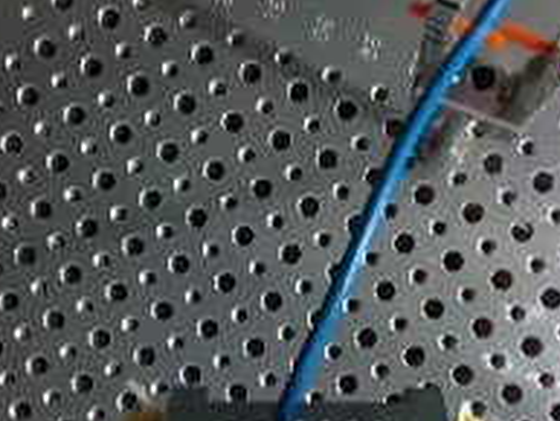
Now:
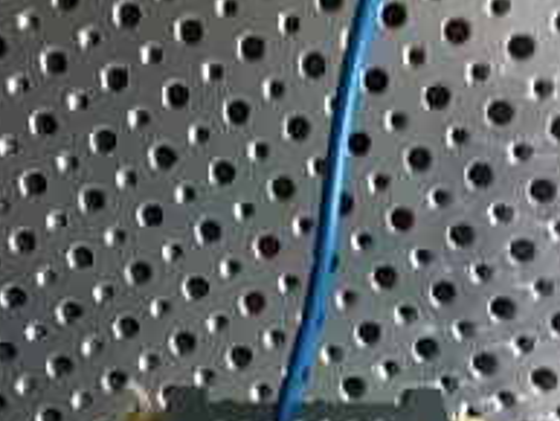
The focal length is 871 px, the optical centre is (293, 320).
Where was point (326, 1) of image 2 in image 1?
[344, 385]
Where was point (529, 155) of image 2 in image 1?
out of view
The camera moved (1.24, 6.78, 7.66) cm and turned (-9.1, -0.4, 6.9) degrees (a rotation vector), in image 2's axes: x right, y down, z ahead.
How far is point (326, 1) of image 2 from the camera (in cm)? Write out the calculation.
In image 1: (344, 385)
Lens distortion: small
Corrected for the turn = (344, 385) rotated by (9.1, 0.4, -6.9) degrees = (349, 240)
Disparity in y = 240 - 1 = 239 px
Pixels from centre = 240 - 320 = -80 px
Depth = (focal length * move down - pixels from centre * move ahead) / disparity = (871 * 6.78 - (-80) * 7.66) / 239 = (5905.38 - (-612.8)) / 239 = 6518.18 / 239 = 27.3 cm
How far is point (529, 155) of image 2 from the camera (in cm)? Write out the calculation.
In image 1: out of view, so can't triangulate
Estimated depth: about 27.7 cm
